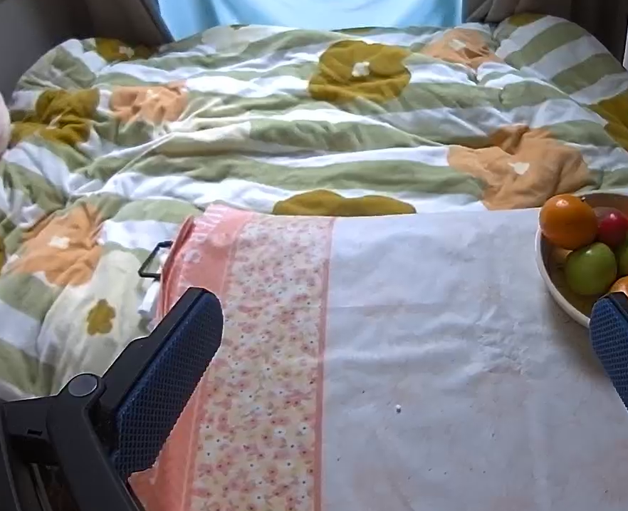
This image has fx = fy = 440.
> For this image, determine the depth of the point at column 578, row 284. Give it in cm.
35.6 centimetres from the camera.
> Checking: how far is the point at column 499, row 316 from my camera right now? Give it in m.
Maybe 0.386 metres.
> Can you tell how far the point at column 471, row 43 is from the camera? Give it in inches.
About 42.5 inches.
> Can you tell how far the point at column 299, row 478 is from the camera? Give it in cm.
32.5 centimetres from the camera.
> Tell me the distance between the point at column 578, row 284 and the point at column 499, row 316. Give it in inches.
Around 3.2 inches.
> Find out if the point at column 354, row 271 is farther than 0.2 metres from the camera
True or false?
true
